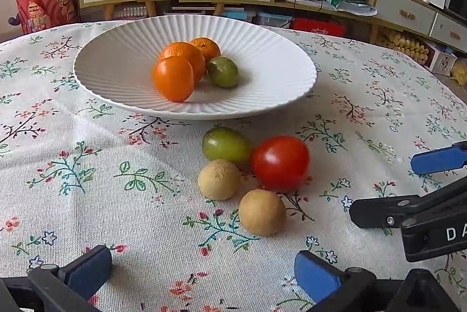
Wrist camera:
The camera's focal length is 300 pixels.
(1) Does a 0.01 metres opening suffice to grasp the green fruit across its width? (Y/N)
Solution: N
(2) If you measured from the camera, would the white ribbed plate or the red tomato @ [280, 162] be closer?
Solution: The red tomato
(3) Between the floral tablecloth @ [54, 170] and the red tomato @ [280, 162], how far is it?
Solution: 0.151 metres
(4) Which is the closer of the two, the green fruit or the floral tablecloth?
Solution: The floral tablecloth
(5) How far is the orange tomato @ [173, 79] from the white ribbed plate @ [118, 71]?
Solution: 0.064 metres
